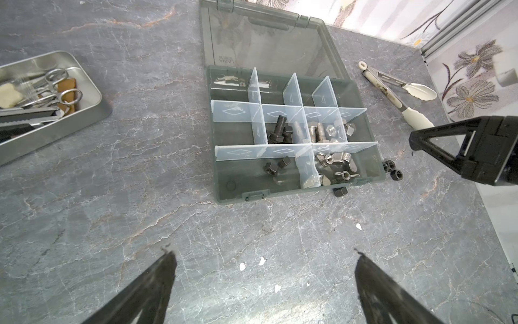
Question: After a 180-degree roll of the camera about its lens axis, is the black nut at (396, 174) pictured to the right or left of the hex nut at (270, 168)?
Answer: left

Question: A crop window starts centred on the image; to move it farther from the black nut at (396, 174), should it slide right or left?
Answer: left

